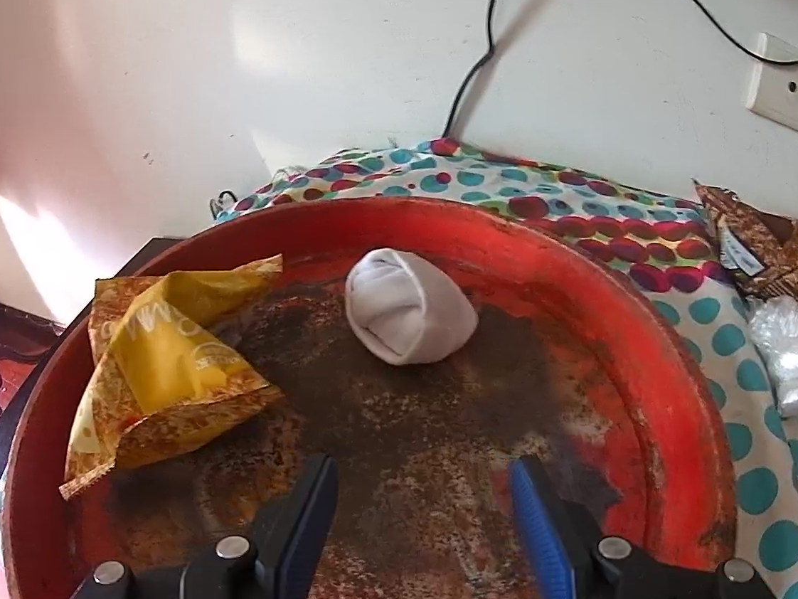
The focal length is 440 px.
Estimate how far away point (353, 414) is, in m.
0.202
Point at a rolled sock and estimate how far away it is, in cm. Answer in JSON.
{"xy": [410, 318], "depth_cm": 20.1}
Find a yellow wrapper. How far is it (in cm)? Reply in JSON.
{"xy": [175, 353], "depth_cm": 14.9}
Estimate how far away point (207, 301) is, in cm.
18.1
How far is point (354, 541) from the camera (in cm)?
16.0
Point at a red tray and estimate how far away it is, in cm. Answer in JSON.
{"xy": [680, 368], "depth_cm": 17.4}
